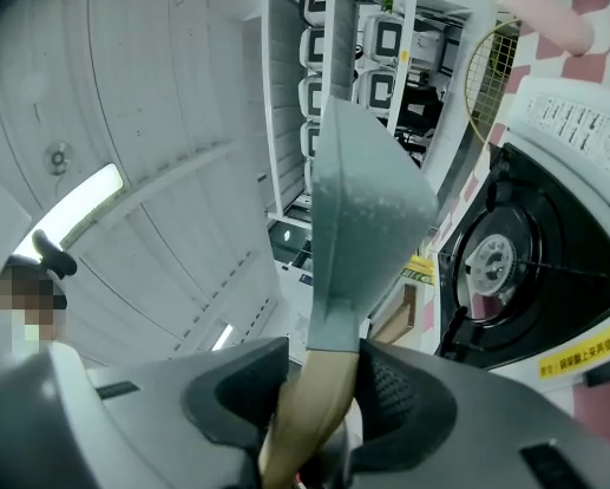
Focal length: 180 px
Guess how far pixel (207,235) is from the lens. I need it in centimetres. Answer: 222.4 centimetres
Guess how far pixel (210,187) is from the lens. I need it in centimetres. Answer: 204.0 centimetres
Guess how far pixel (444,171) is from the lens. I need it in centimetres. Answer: 86.0 centimetres
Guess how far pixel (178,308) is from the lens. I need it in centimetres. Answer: 200.8 centimetres
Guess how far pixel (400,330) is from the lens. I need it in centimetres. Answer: 216.3 centimetres
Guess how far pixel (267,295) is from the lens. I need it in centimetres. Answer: 437.6 centimetres
